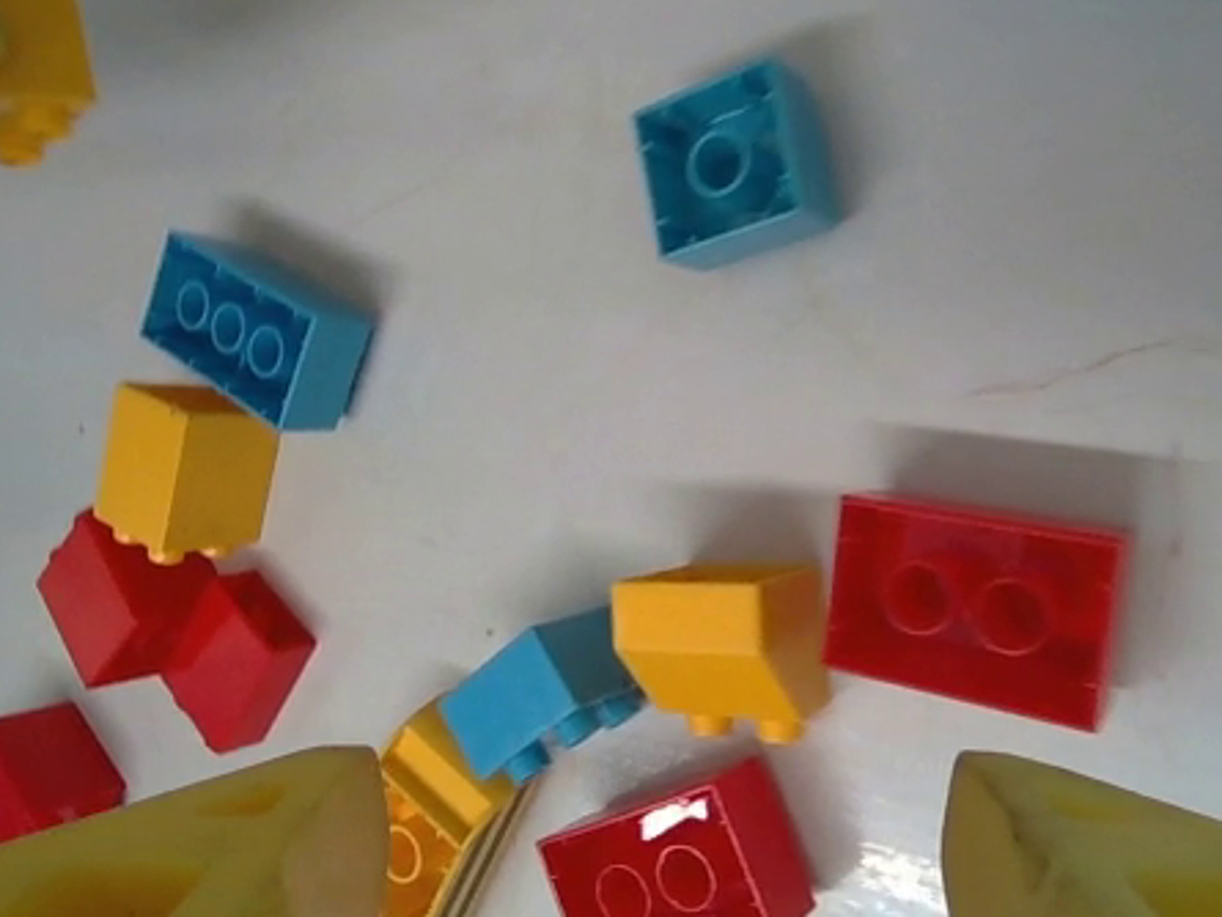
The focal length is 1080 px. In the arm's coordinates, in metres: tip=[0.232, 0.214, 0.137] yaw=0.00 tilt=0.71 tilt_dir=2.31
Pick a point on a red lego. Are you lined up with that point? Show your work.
Red lego: at (676, 871)
Where the gripper would land, going straight down: (969, 633)
Offset right in the image ≈ -0.057 m
Offset up in the image ≈ -0.052 m
Image right, in the arm's axes = (cos(yaw), sin(yaw)) = (cos(0.00), sin(0.00)) = (1.000, 0.000)
Image up, in the arm's axes = (-sin(yaw), cos(yaw)) = (0.000, 1.000)
Move = offset right · image right + offset up · image up = -0.057 · (1.000, 0.000) + (-0.052) · (0.000, 1.000) = (-0.057, -0.052) m
Target = tip + move = (0.232, 0.214) + (-0.057, -0.052) = (0.175, 0.162) m
Length of the move = √((-0.057)² + (-0.052)²) = 0.077 m
Lined up (within 0.02 m)? 0.077 ≥ 0.02, so no
